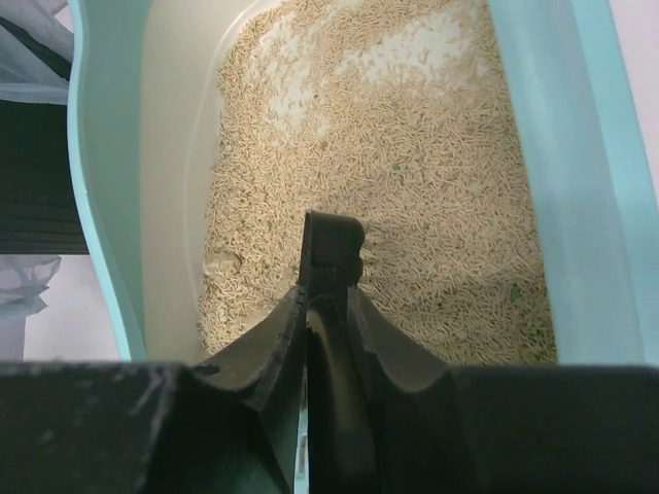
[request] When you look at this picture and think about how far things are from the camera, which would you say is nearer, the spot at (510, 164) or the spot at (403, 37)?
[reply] The spot at (510, 164).
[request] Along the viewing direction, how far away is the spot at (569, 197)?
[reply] Approx. 135 mm.
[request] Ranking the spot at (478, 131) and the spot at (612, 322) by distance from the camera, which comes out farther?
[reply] The spot at (478, 131).
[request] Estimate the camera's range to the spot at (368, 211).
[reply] Approx. 287 mm.
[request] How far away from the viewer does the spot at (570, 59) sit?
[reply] Approx. 148 mm.
